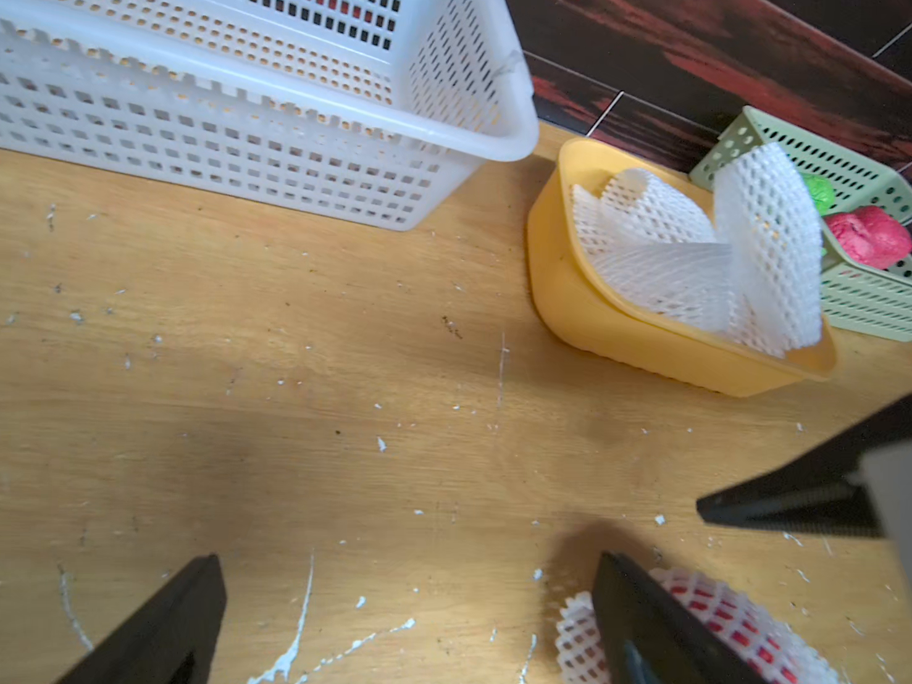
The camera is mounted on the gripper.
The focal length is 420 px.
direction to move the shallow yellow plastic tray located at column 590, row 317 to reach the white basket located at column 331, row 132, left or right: left
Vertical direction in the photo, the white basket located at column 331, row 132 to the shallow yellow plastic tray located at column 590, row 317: down.
